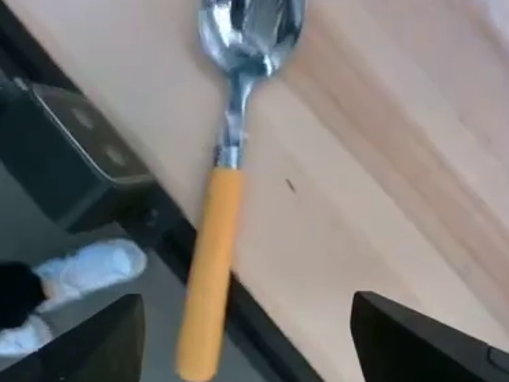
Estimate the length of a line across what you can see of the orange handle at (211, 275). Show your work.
Physical span ≈ 1.6 cm
Edges: (191, 272), (228, 278)
Span in the image = √((228 − 191)² + (278 − 272)²) = 37 px
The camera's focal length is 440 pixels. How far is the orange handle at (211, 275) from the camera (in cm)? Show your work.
Distance from the camera = focal length × physical span / span in the image = 440 × 1.6 / 37 = 19.0 cm
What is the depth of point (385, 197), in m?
0.18
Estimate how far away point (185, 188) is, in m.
0.19
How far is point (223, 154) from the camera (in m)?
0.18
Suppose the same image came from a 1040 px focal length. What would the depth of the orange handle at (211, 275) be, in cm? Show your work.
Distance from the camera = focal length × physical span / span in the image = 1040 × 1.6 / 37 = 45.0 cm
